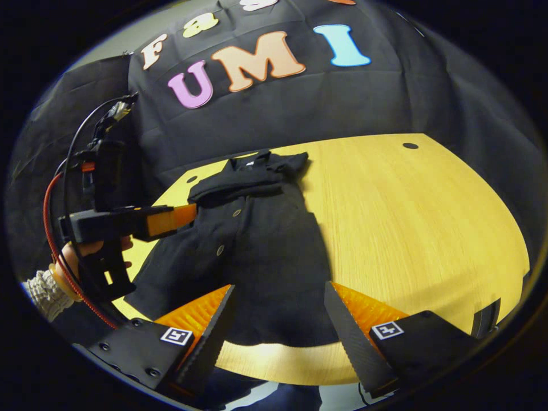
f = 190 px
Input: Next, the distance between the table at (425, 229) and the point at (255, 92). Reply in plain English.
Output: The straight-line distance between the table at (425, 229) and the point at (255, 92) is 0.814 meters.
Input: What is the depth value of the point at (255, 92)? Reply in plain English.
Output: The z-distance from the camera to the point at (255, 92) is 0.676 meters.
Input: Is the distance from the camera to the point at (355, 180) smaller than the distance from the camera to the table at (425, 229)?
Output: no
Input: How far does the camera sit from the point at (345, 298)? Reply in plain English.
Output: The distance from the camera to the point at (345, 298) comes out to 0.106 meters.
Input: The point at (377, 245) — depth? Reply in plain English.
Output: Looking through the camera, the point at (377, 245) is about 0.232 meters away.
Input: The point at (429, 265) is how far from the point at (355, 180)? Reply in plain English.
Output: The distance separating the point at (355, 180) and the point at (429, 265) is roughly 0.257 meters.
